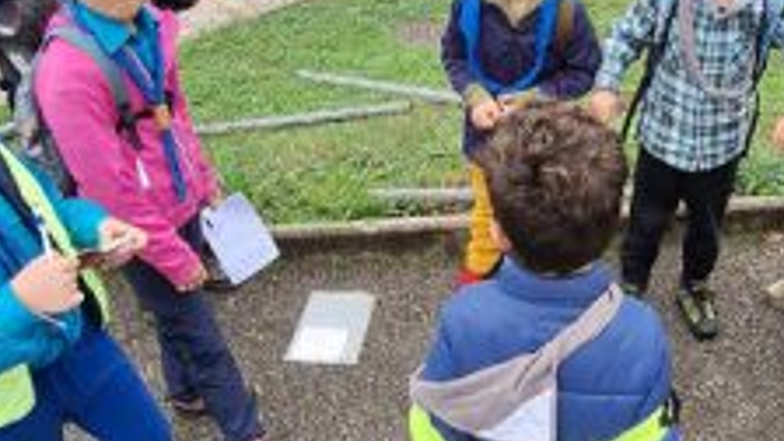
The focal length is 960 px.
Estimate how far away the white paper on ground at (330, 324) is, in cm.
386.9
